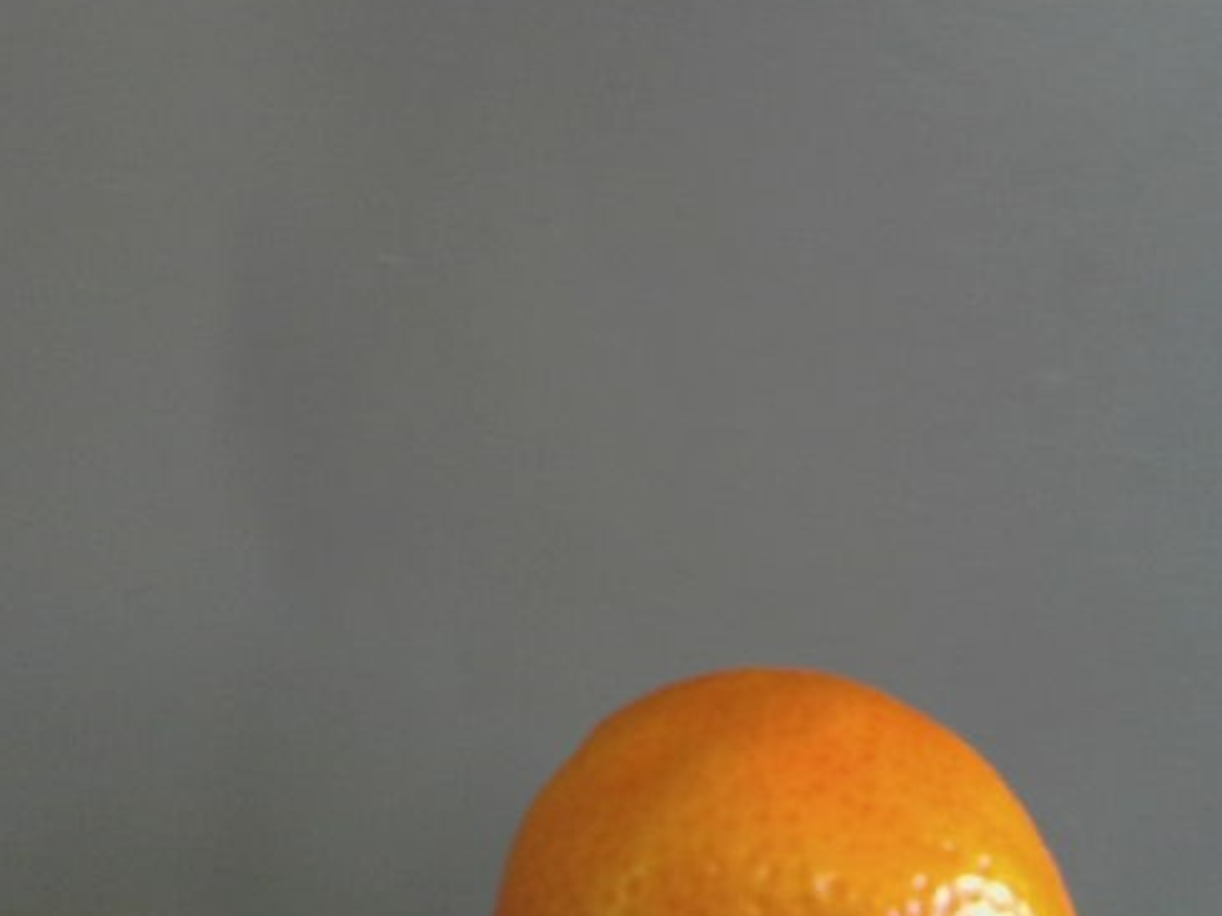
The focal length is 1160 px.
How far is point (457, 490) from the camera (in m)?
0.215
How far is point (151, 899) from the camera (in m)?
0.219
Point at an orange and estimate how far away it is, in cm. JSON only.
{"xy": [756, 819], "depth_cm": 11.6}
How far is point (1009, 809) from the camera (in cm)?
12.7
